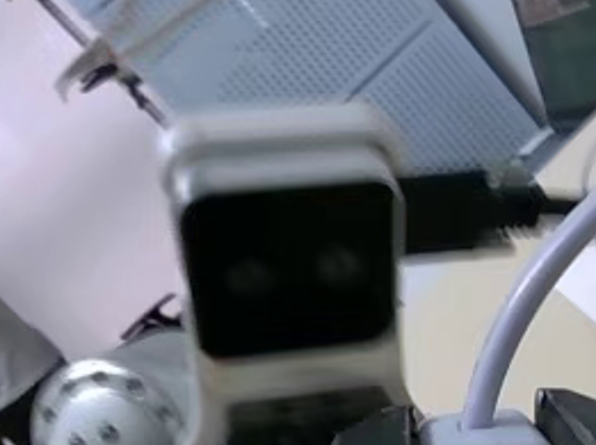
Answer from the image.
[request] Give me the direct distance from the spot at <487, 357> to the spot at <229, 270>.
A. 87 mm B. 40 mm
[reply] A
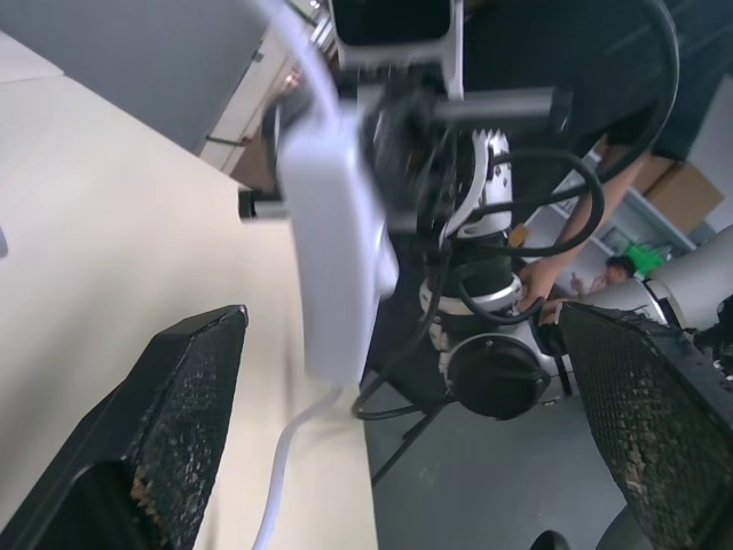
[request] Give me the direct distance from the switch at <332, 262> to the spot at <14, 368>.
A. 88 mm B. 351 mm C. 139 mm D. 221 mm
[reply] D
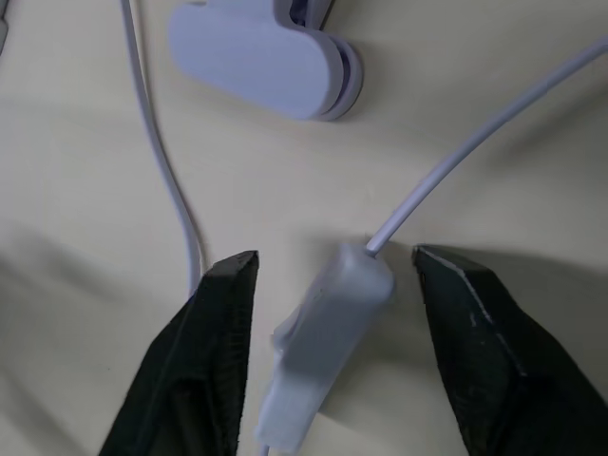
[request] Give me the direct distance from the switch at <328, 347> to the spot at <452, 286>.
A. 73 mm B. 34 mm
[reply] B
